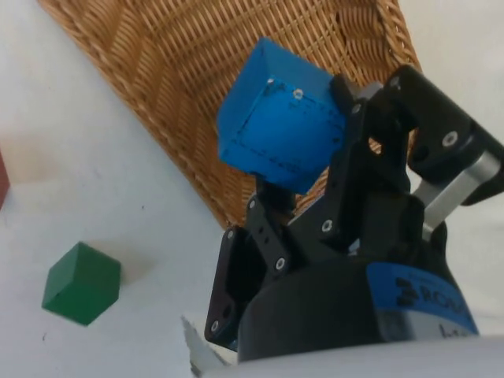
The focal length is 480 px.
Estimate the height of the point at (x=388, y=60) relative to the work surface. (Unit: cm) It's 5.0 cm up.
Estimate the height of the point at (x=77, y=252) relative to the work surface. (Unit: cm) Its height is 1.5 cm.
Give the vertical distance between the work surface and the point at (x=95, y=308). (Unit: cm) It's 5.0 cm up.
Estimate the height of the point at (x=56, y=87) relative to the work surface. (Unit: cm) It's 0.0 cm up.
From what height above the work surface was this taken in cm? The camera is at 36.4 cm.
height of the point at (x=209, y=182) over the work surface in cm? Its height is 5.9 cm.
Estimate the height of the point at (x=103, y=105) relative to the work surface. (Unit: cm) Its height is 0.0 cm.
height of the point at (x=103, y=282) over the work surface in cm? Its height is 3.7 cm.
